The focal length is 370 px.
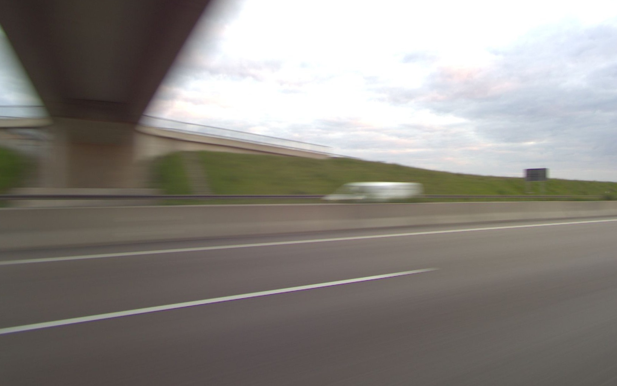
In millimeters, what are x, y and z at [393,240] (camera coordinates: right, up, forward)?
(2303, -1222, 9936)

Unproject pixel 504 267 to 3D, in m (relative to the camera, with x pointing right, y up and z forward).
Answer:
(3.63, -1.32, 6.82)

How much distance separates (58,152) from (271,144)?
20.5 meters

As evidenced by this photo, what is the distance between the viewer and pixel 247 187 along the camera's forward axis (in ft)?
112

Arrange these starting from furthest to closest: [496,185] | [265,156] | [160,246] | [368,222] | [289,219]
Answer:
[496,185] > [265,156] > [368,222] > [289,219] > [160,246]

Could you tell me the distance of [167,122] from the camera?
117ft

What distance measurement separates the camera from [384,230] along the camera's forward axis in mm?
11809

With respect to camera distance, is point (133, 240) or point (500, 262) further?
point (133, 240)

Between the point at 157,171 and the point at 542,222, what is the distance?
2866cm

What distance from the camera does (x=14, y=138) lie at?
30.1 meters

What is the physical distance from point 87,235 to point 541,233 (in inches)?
519

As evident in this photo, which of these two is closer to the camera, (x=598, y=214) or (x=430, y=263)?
(x=430, y=263)

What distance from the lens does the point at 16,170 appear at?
27.0 metres

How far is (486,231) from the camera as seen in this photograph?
12272 mm

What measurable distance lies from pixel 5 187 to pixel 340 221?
25304 mm

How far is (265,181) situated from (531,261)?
29.8 meters

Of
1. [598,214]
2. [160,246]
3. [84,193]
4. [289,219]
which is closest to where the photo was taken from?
[160,246]

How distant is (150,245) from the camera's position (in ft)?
28.1

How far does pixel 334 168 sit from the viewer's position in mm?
42831

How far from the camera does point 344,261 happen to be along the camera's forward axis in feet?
23.4

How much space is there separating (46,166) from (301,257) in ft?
95.7

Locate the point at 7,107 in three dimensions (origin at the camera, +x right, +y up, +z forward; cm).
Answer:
(-2417, 659, 2992)

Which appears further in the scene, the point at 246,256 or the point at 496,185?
the point at 496,185
